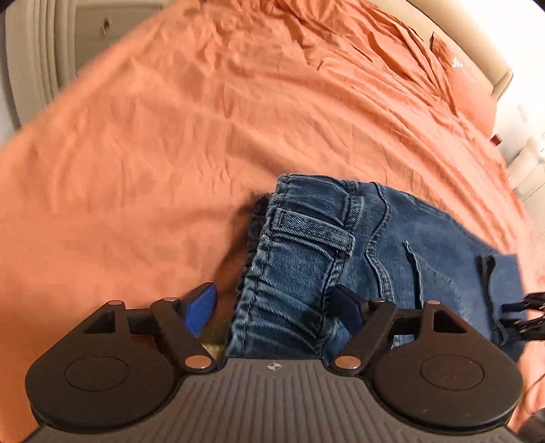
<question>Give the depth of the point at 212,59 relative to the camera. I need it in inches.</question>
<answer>11.3 in.</answer>
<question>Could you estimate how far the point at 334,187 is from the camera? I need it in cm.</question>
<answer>Depth: 18.3 cm.</answer>
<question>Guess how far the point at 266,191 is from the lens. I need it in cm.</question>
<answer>Looks like 18.7 cm.</answer>
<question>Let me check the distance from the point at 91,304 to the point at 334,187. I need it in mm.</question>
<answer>Roughly 174 mm.</answer>
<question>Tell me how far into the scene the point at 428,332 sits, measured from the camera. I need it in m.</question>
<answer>0.067 m or so.</answer>
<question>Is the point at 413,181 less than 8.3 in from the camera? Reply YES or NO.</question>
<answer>NO.</answer>
